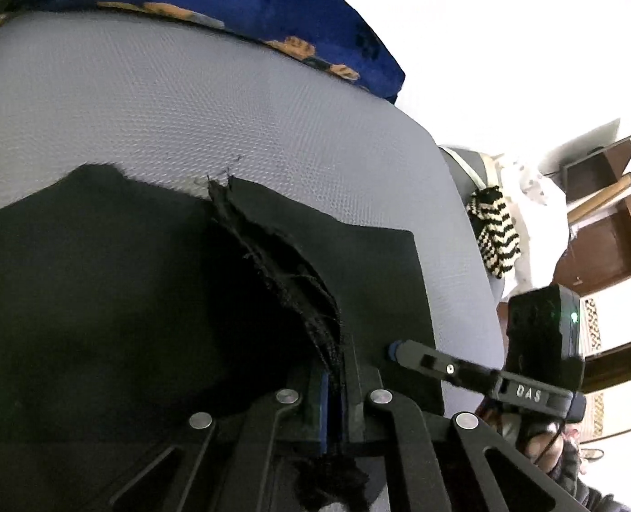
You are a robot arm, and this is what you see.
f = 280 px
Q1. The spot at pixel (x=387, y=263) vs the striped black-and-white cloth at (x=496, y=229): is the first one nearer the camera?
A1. Yes

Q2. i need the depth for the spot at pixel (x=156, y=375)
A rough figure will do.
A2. 116 mm

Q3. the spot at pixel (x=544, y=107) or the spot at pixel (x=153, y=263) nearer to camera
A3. The spot at pixel (x=153, y=263)

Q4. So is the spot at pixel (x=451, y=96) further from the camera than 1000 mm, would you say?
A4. No

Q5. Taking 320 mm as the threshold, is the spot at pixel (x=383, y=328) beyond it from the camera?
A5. No

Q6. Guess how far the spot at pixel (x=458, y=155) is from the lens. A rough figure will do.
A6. 751 mm

